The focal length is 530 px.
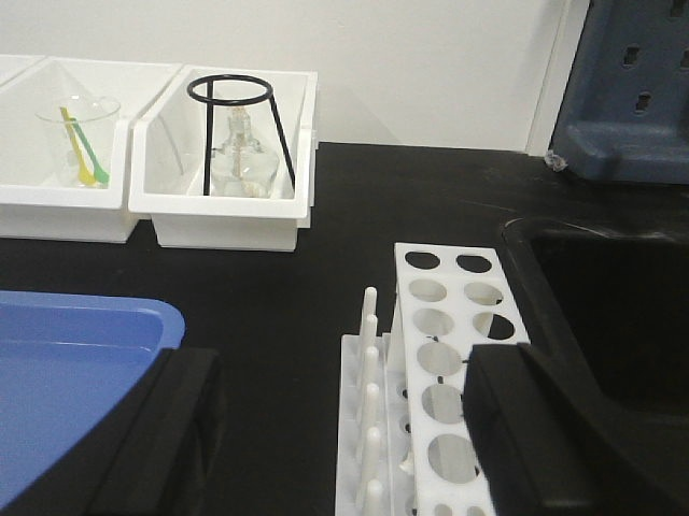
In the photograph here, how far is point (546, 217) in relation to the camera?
0.592 meters

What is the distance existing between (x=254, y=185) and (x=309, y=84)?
133 mm

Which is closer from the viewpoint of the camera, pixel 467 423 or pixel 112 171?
pixel 467 423

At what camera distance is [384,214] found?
581 millimetres

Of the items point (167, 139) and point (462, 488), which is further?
point (167, 139)

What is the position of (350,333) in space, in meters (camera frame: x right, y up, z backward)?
(0.005, -0.073, -0.425)

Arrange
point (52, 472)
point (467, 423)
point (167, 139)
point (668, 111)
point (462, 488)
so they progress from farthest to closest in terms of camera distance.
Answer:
point (668, 111), point (167, 139), point (462, 488), point (467, 423), point (52, 472)

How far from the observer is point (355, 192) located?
619mm

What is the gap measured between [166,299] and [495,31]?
49.6 centimetres

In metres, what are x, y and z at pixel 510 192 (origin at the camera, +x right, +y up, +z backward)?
(0.198, 0.058, -0.638)

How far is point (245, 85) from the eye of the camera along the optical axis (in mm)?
556

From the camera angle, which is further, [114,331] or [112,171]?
[112,171]

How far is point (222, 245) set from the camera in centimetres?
50.4

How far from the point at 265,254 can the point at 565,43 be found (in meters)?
0.450

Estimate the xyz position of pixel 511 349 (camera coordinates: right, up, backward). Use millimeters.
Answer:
(33, -21, -105)

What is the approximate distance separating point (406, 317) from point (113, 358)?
22.3 cm

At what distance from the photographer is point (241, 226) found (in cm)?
48.8

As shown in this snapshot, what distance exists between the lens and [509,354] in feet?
0.339

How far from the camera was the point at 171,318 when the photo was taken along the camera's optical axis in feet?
1.263

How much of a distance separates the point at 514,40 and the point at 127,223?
19.52 inches

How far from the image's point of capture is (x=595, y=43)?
63.7 centimetres

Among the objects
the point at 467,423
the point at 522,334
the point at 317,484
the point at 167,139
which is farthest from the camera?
the point at 167,139
